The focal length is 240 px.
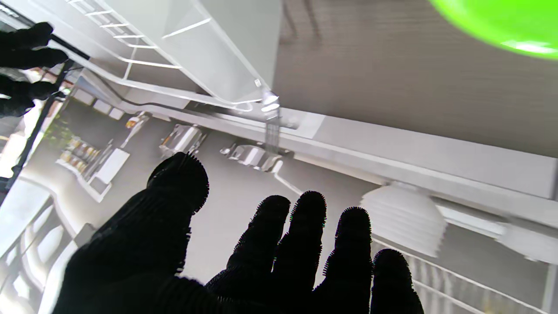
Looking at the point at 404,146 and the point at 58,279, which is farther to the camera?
the point at 58,279

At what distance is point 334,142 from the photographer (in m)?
0.423

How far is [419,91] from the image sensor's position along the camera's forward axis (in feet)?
0.919

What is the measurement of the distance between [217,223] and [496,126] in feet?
1.412

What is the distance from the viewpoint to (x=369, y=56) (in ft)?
0.857

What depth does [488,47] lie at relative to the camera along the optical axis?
0.194 metres

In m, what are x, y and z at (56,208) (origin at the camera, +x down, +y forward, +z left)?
(0.128, 0.720, 0.664)

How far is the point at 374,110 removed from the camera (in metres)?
0.367

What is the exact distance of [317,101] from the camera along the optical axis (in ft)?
1.378

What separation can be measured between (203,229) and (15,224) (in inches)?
33.62

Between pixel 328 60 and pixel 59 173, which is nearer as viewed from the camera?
pixel 328 60

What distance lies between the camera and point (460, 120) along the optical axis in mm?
300

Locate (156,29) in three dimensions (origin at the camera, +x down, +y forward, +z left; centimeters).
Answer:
(-9.1, 15.9, 7.8)

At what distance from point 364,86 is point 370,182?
0.462ft

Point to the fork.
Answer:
[272, 126]

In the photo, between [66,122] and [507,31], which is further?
[66,122]

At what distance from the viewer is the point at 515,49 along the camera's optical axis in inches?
5.03

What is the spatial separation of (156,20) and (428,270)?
14.67 inches
